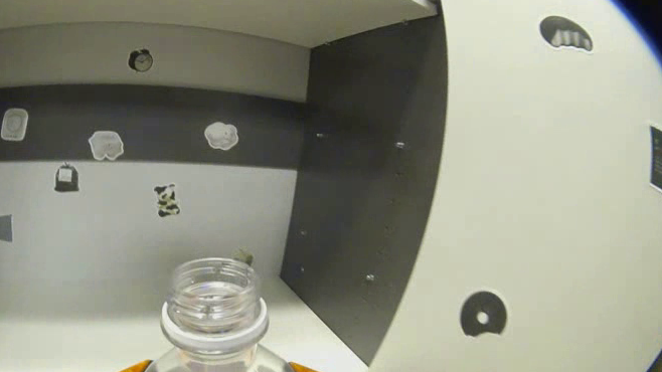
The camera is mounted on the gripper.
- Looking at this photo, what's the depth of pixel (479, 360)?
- 18.7 centimeters.
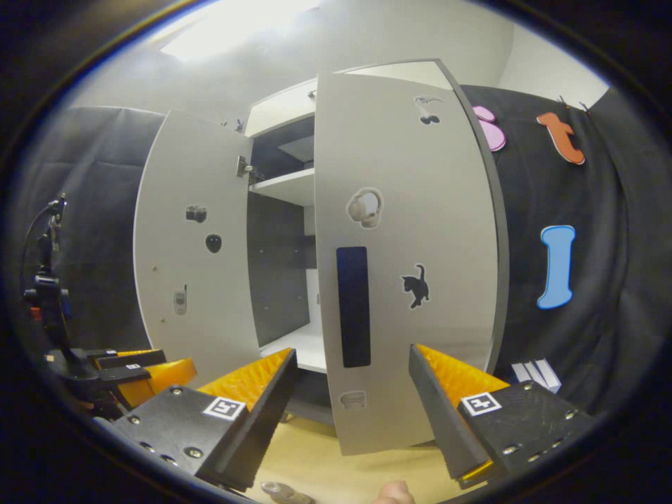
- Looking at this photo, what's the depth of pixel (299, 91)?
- 43.4 centimeters.
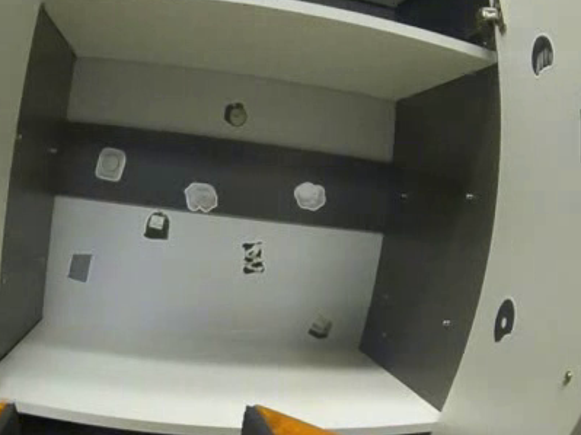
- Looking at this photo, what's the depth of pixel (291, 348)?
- 65.5 centimeters.
